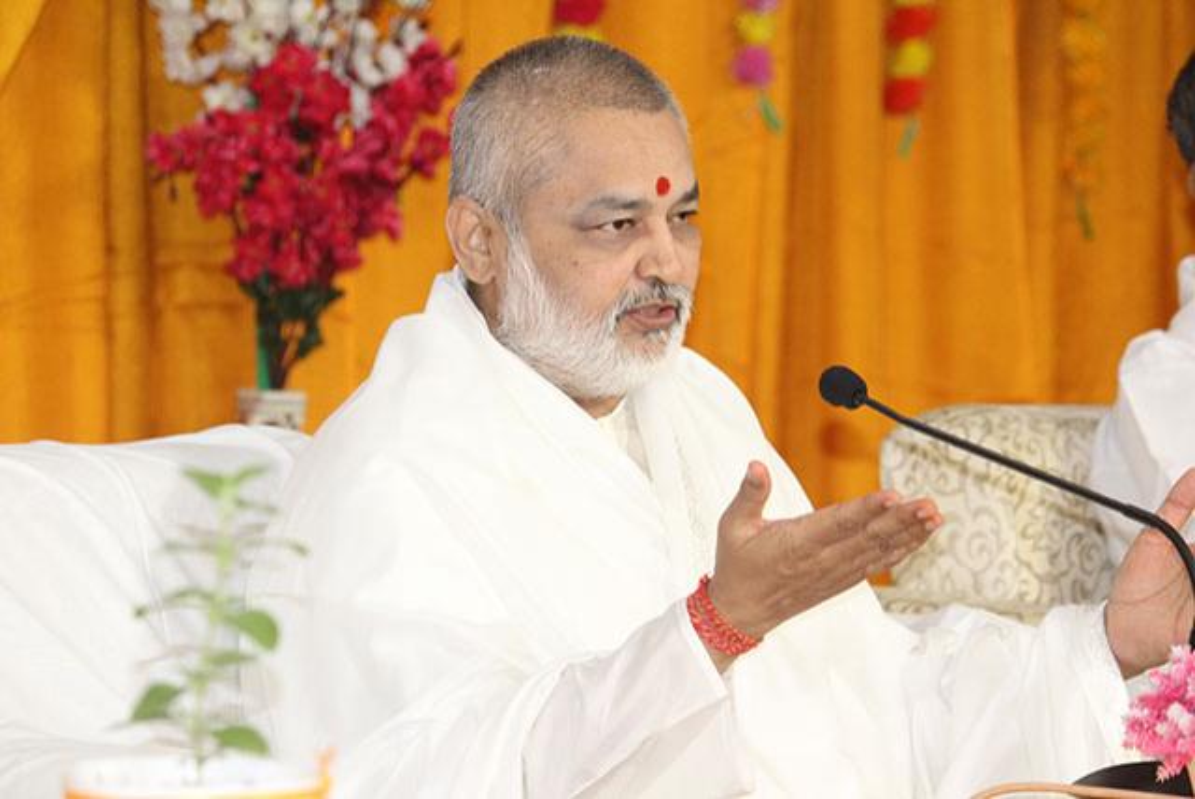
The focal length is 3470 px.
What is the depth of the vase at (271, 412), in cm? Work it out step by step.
Opposite edges: (237, 406), (306, 411)
Real span ≈ 11.7 cm
Span in the image = √((306 - 237)² + (411 - 406)²) = 69 px
Depth = focal length · real span / span in the image = 3470 · 11.7 / 69 = 588.4 cm
